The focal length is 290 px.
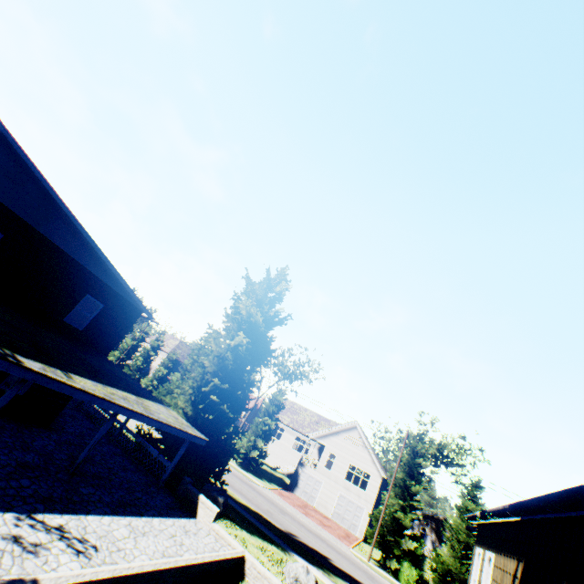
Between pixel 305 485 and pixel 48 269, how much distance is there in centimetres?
3731

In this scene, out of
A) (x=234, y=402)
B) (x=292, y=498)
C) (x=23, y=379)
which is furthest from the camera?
(x=292, y=498)

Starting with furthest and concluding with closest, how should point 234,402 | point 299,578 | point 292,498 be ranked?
point 292,498, point 234,402, point 299,578

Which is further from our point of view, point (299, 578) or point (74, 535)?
point (299, 578)

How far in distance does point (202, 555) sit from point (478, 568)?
905cm

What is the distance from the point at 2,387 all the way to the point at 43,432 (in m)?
2.77

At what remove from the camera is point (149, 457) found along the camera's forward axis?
1714 cm

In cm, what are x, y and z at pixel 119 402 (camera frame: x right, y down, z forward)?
(-694, 447, 1177)

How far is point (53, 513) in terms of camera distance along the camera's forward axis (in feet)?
28.3

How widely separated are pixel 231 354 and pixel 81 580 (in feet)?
42.0

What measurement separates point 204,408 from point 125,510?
773cm

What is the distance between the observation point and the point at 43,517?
26.9ft

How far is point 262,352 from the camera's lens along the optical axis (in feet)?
65.2

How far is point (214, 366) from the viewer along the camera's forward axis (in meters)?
18.3

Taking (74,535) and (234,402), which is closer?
(74,535)

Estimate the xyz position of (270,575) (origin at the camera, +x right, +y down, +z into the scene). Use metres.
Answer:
(-0.88, 11.61, 11.97)

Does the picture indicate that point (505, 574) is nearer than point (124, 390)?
Yes

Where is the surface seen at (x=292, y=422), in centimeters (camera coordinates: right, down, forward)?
(8, 2140, 4806)

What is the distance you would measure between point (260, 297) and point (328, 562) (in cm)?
1811

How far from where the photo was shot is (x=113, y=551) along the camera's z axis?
852cm

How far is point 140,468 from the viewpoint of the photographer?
16188 millimetres

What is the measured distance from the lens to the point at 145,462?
1617 cm

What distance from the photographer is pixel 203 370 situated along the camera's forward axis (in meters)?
18.9
